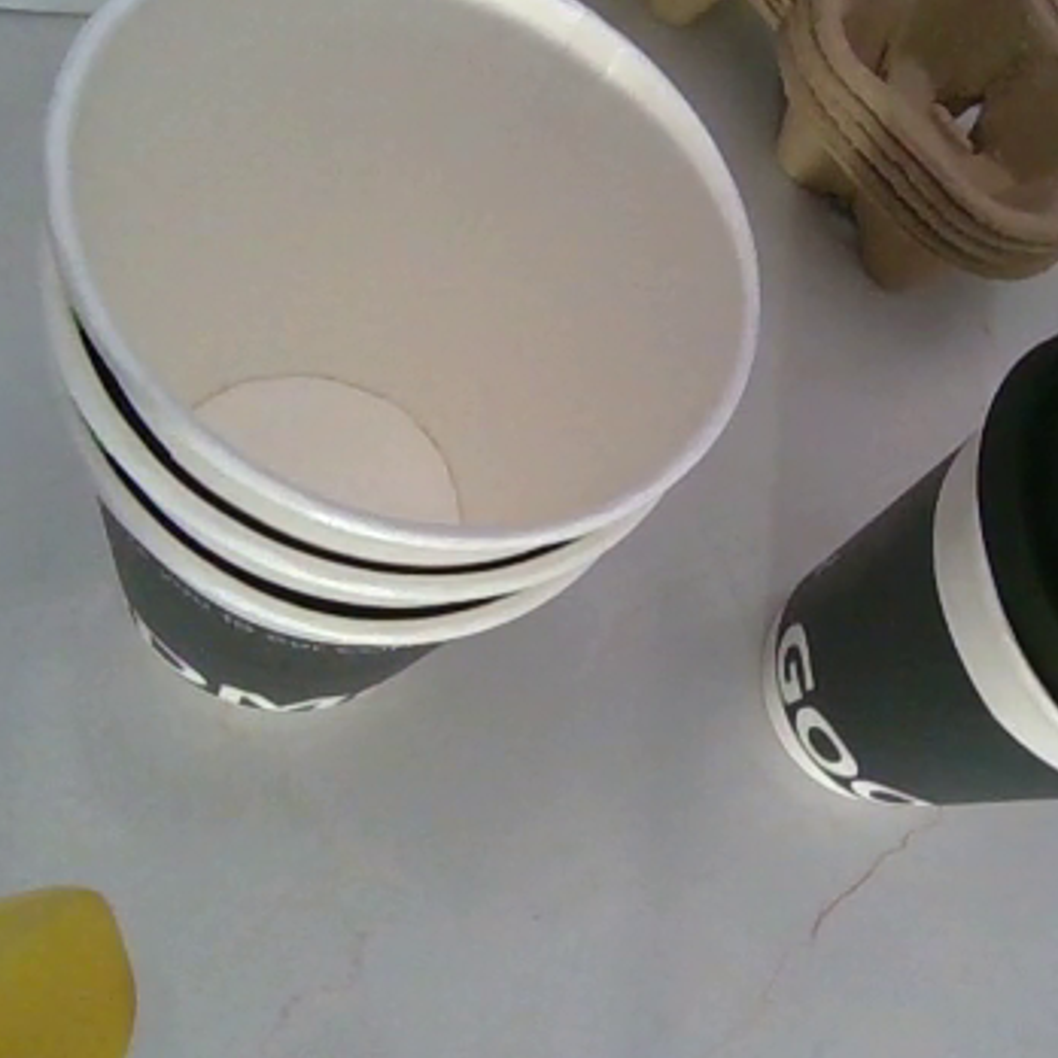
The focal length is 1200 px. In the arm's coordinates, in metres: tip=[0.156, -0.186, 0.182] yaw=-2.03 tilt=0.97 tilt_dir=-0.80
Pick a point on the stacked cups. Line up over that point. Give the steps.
Stacked cups: at (381, 290)
Spot straight below the gripper: (336, 1016)
Offset right in the image ≈ -0.019 m, after correcting for the viewing angle (in raw pixels, the point is right of the landing spot)
Offset up in the image ≈ 0.121 m
Image right, in the arm's axes = (cos(yaw), sin(yaw)) = (cos(-2.03), sin(-2.03)) = (-0.443, -0.896)
Image up, in the arm's axes = (-sin(yaw), cos(yaw)) = (0.896, -0.443)
Move = offset right * image right + offset up * image up = -0.019 * (-0.443, -0.896) + 0.121 * (0.896, -0.443) = (0.117, -0.037) m
Goal = tip + move = (0.156, -0.186) + (0.117, -0.037) = (0.273, -0.223) m
Distance to move = sqrt(0.117^2 + (-0.037)^2) = 0.123 m
Lined up before the move (within 0.02 m)? 0.123 >= 0.02, so no
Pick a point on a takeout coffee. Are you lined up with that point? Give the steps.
Takeout coffee: at (898, 655)
Spot straight below the gripper: (336, 1016)
Offset right in the image ≈ 0.091 m
Offset up in the image ≈ 0.066 m
Image right, in the arm's axes = (cos(yaw), sin(yaw)) = (cos(-2.03), sin(-2.03)) = (-0.443, -0.896)
Image up, in the arm's axes = (-sin(yaw), cos(yaw)) = (0.896, -0.443)
Move = offset right * image right + offset up * image up = 0.091 * (-0.443, -0.896) + 0.066 * (0.896, -0.443) = (0.019, -0.111) m
Goal = tip + move = (0.156, -0.186) + (0.019, -0.111) = (0.175, -0.297) m
Distance to move = sqrt(0.019^2 + (-0.111)^2) = 0.113 m
Lined up (within 0.02 m)? 0.113 >= 0.02, so no
